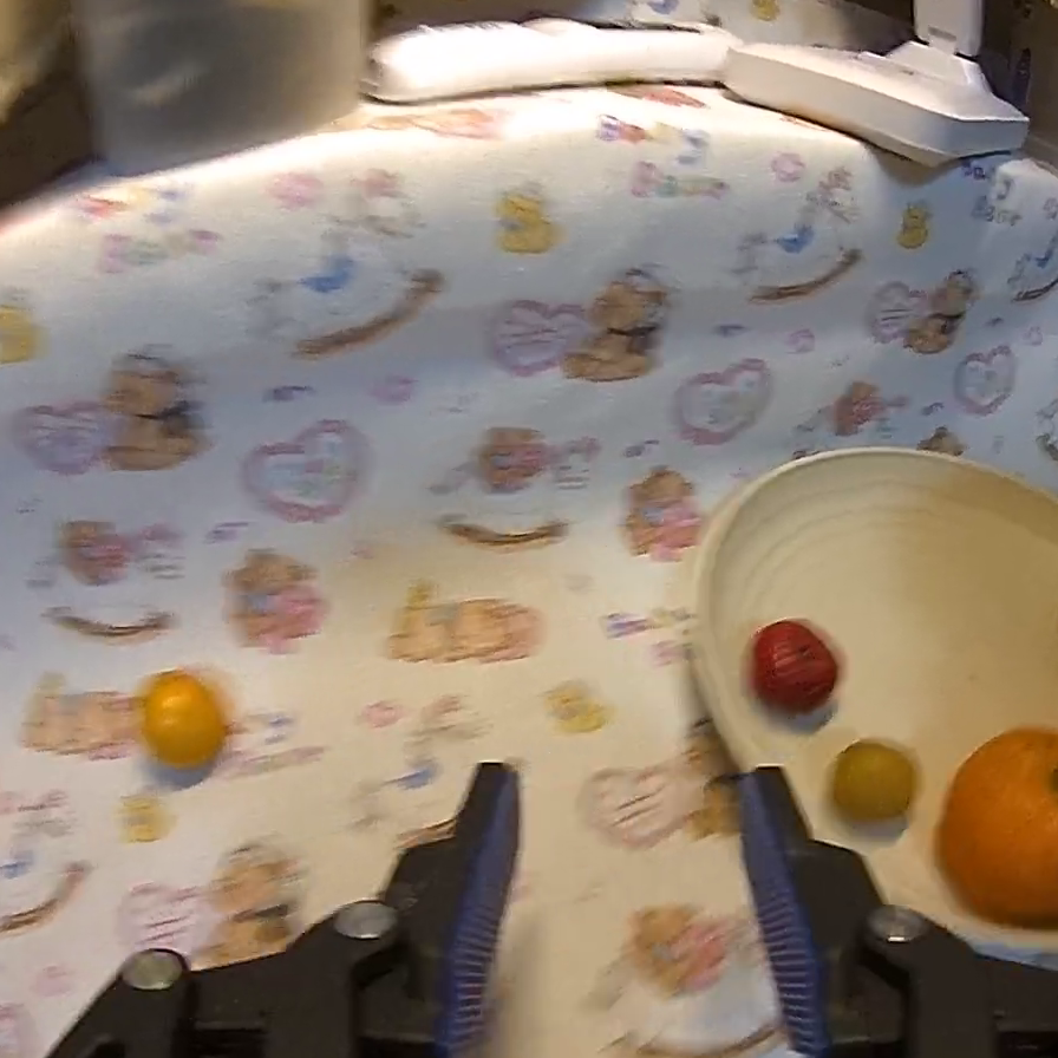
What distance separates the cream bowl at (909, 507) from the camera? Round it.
Measured from the camera, the cream bowl at (909, 507) is 26 cm away.

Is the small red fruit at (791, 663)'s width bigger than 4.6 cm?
No

